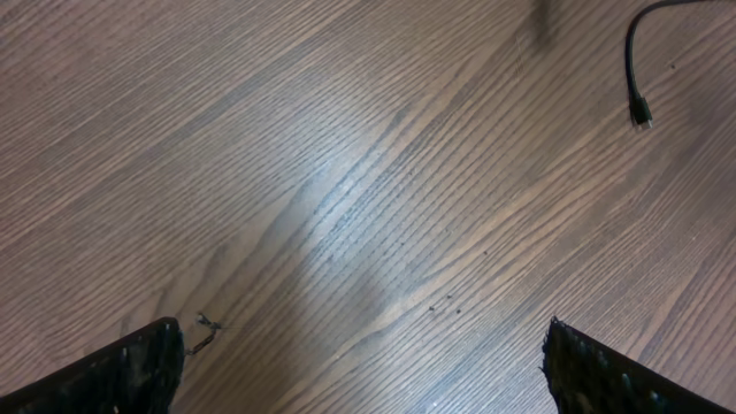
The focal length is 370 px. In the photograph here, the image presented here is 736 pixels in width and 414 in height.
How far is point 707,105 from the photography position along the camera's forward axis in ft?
1.20

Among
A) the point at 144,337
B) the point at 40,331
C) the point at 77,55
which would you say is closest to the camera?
the point at 144,337

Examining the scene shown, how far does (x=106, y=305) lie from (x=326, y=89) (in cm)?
23.2

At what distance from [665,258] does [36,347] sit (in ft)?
1.69

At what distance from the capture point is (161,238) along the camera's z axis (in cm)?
27.8

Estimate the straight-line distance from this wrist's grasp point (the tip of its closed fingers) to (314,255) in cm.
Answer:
20.3

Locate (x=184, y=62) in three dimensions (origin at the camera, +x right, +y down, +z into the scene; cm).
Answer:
(-14.6, -11.4, 29.3)

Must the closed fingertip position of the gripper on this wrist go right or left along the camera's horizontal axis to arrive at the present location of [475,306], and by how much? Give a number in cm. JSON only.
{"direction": "right", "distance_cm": 8.9}

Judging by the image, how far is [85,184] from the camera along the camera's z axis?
274 mm

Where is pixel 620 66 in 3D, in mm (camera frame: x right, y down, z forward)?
(240, -135, 353)

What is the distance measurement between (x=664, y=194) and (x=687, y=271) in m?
0.07

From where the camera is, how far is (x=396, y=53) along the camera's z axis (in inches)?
12.60

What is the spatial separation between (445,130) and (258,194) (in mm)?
165

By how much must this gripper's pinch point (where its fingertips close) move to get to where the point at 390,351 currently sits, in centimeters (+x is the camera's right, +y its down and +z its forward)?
(1.8, 8.0, 20.1)

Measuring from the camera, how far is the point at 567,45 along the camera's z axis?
0.35 m

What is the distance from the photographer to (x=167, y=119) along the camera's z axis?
0.29 m

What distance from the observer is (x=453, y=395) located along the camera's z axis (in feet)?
0.99

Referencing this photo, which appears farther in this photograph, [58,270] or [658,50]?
[658,50]

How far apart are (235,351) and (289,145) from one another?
16.3 centimetres

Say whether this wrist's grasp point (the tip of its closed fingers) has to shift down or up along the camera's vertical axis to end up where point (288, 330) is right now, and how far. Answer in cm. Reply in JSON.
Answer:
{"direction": "down", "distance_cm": 6.1}

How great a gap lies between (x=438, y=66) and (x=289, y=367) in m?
0.28

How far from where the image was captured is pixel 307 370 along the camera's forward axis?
11.24 inches

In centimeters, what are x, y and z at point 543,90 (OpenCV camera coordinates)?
(15.8, -10.7, 33.8)

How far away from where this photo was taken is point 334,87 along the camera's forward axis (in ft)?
1.01

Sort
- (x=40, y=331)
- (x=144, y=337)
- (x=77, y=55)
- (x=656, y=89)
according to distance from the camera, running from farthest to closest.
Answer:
1. (x=656, y=89)
2. (x=77, y=55)
3. (x=40, y=331)
4. (x=144, y=337)

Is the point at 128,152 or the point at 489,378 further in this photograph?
the point at 489,378

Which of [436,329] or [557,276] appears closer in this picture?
[436,329]
